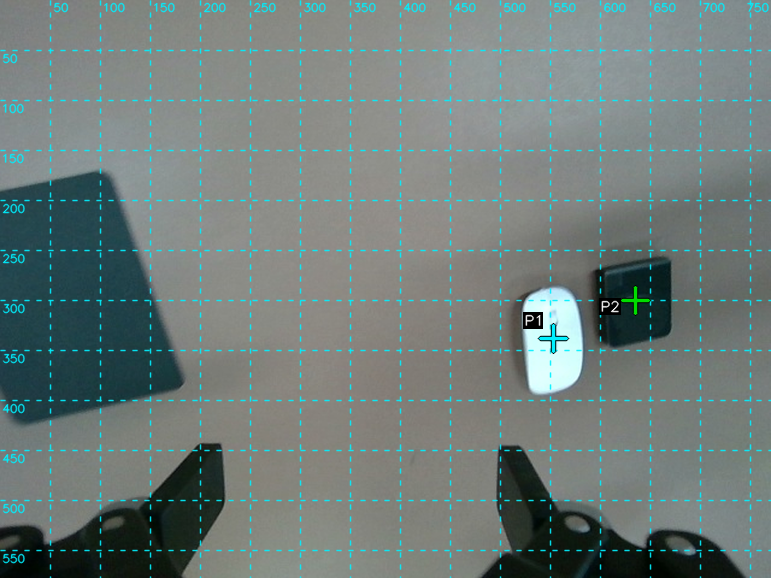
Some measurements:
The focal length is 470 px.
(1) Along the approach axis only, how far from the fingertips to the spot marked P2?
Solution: 0.308 metres.
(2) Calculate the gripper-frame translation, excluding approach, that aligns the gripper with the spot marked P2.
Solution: Right 0.258 metres; up 0.029 metres.
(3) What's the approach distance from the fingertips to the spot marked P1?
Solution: 0.295 metres.
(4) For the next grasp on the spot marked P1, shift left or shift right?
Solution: Right.
